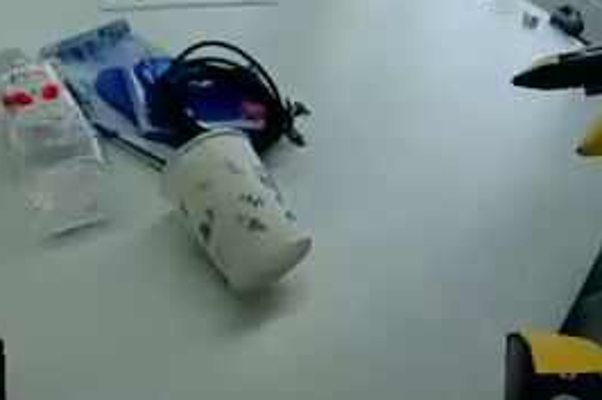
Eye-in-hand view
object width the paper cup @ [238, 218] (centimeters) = 5.4
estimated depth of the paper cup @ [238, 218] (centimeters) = 26.1
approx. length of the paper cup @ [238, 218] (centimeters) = 9.3
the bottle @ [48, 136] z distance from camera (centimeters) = 28.1
